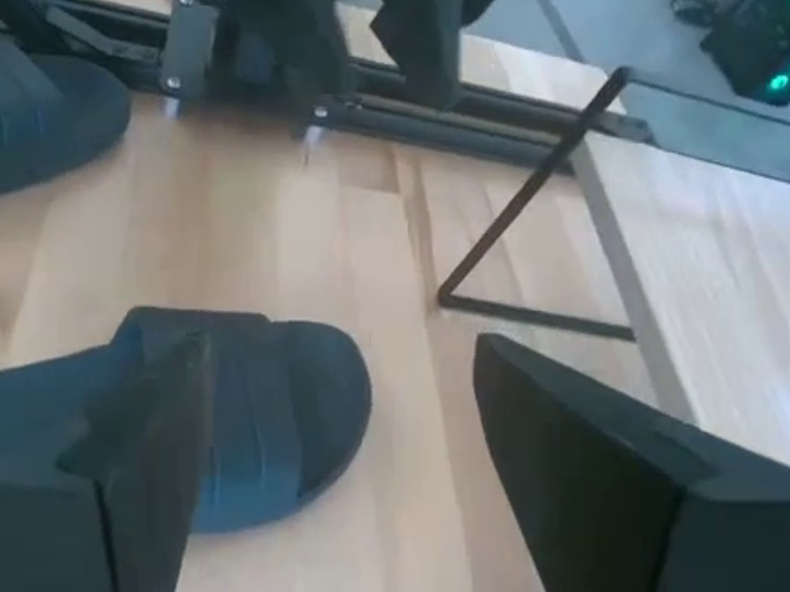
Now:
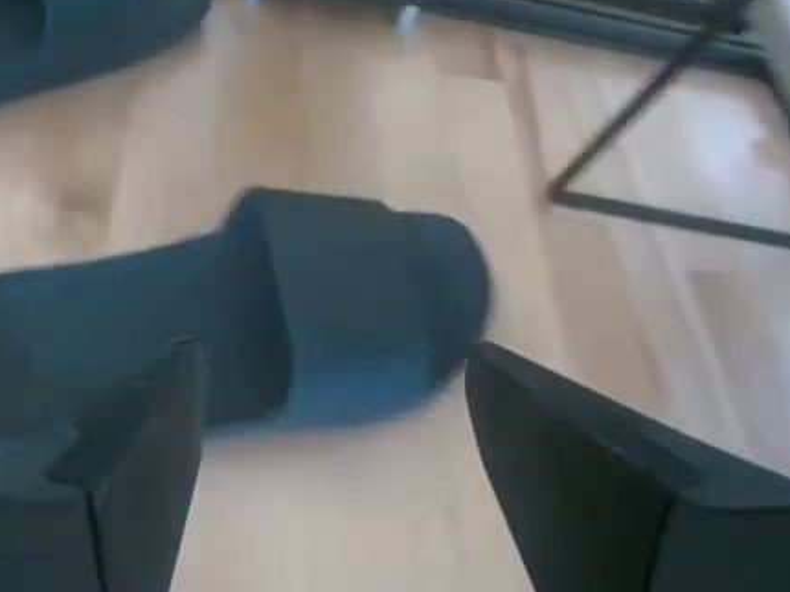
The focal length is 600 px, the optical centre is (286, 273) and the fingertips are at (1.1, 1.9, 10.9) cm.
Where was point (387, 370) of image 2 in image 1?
[257, 480]
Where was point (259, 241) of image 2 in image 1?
[139, 357]
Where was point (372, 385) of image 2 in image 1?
[240, 496]
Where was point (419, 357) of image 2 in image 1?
[291, 467]
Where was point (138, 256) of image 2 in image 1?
[36, 367]
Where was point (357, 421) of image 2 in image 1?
[228, 528]
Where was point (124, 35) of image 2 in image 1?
[40, 154]
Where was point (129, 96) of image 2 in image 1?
[46, 207]
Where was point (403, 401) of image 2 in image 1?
[272, 511]
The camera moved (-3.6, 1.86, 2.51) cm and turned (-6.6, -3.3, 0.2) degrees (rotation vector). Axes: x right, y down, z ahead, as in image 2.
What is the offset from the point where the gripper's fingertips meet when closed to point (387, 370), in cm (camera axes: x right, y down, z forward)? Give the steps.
Match in image 1: (257, 480)
Lens distortion: small
Without the rotation = (257, 480) rotated by (6.6, 3.3, -0.2) degrees = (293, 405)
Shift in x = 293 - 387 = -94 px
Pixels from centre = 293 - 286 = 7 px
Depth = (focal length * move right - pixels from centre * move ahead) / shift = (600 * (-3.6) - 7 * 2.51) / (-94) = (-2160 - 17.57) / (-94) = -2177.57 / (-94) = 23.2 cm
Right of the camera = (x - centre x) * depth / focal length = (387 - 286) * 23.2 / 600 = 3.9 cm
Down from the camera = (y - centre y) * depth / focal length = (370 - 273) * 23.2 / 600 = 3.8 cm
From the fingertips = (right, down, depth) - fingertips = (3.9, 3.8, 23.2) - (1.1, 1.9, 10.9) = (2.8, 1.9, 12.3) cm
Between the fingers? no
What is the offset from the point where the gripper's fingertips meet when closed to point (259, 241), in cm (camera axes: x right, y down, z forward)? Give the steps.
Match in image 1: (139, 357)
Lens distortion: small
Without the rotation = (139, 357) rotated by (6.6, 3.3, -0.2) degrees = (177, 287)
Shift in x = 177 - 259 = -82 px
Pixels from centre = 177 - 286 = -109 px
Depth = (focal length * move right - pixels from centre * move ahead) / shift = (600 * (-3.6) - (-109) * 2.51) / (-82) = (-2160 - (-273.59)) / (-82) = -1886.41 / (-82) = 23.0 cm
Right of the camera = (x - centre x) * depth / focal length = (259 - 286) * 23.0 / 600 = -1.0 cm
Down from the camera = (y - centre y) * depth / focal length = (241 - 273) * 23.0 / 600 = -1.2 cm
From the fingertips = (right, down, depth) - fingertips = (-1.0, -1.2, 23.0) - (1.1, 1.9, 10.9) = (-2.1, -3.1, 12.1) cm
Between the fingers? no
